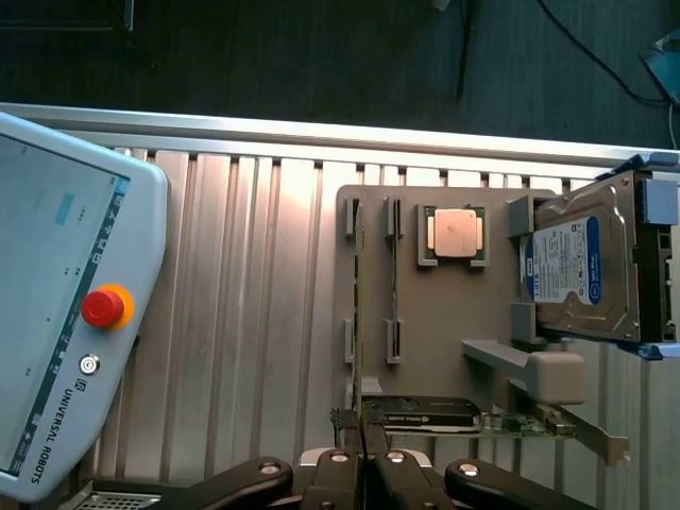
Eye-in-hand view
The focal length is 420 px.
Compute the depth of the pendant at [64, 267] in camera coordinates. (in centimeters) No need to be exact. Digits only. 35
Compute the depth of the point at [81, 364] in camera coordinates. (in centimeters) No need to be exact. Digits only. 34
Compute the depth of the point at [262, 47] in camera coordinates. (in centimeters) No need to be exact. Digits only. 128
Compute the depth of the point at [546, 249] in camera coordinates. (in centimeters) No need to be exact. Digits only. 33
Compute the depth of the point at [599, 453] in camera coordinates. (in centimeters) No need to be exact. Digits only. 27
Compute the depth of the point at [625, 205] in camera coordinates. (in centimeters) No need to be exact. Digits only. 25
